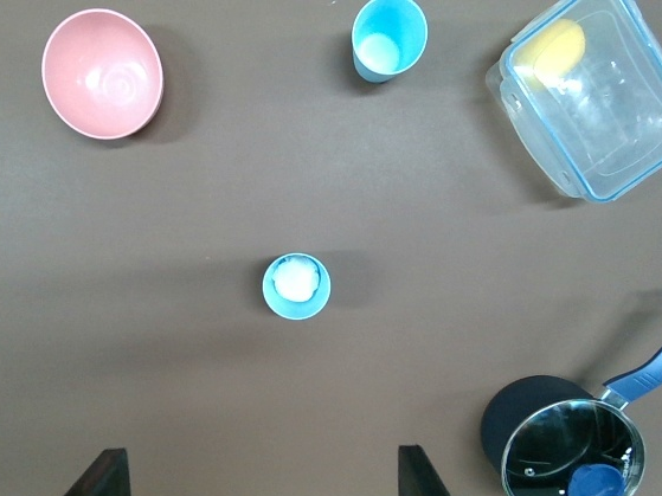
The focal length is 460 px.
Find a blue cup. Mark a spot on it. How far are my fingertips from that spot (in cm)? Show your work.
Where the fingertips would meet: at (265, 452), depth ≈ 16.4 cm
Blue cup: at (389, 36), depth ≈ 52.8 cm
Forward = object depth - fingertip depth = 52.8 - 16.4 = 36.4 cm
Right of the fingertips ≈ 11.9 cm
Down from the fingertips ≈ -35.0 cm
Total distance = √(forward² + right² + down²) = √(36.4² + 11.9² + (-35.0)²) = 51.9 cm
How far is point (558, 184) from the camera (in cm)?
51.9
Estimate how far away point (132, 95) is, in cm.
55.3
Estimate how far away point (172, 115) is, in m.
0.562
